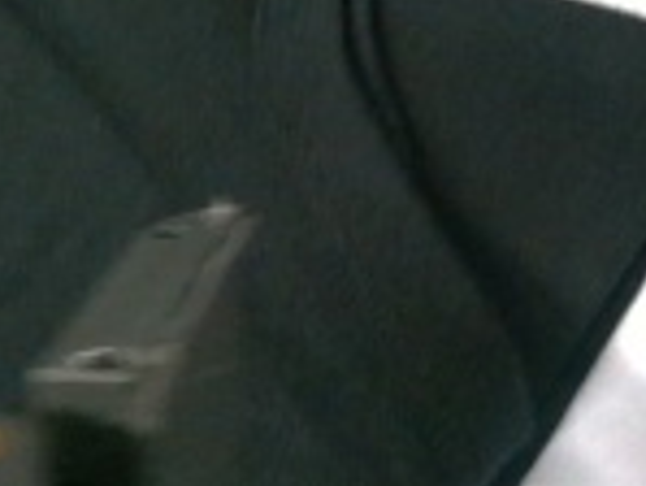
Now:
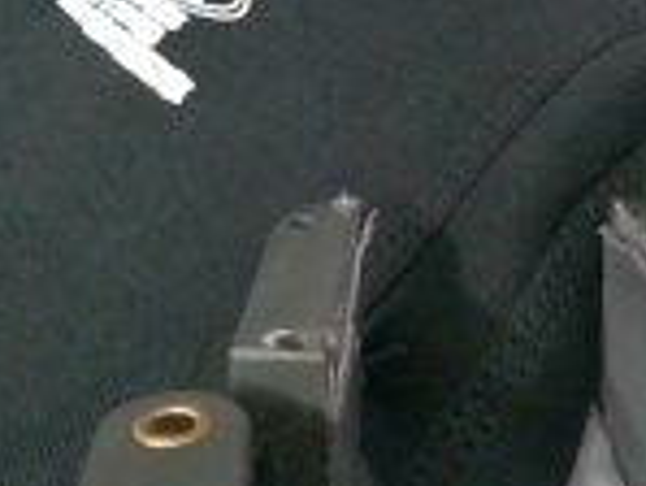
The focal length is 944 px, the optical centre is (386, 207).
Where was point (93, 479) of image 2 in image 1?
on the gripper
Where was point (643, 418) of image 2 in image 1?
on the gripper
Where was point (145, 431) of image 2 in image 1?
on the gripper
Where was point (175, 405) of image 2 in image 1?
on the gripper
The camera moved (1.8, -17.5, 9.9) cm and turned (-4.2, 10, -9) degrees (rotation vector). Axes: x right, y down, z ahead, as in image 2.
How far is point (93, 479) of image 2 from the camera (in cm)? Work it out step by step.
Same point in image 1: it moves with the camera, so can't triangulate
Depth: about 6.3 cm
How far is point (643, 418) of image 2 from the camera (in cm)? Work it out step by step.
Same point in image 1: it moves with the camera, so can't triangulate
Depth: about 8.5 cm
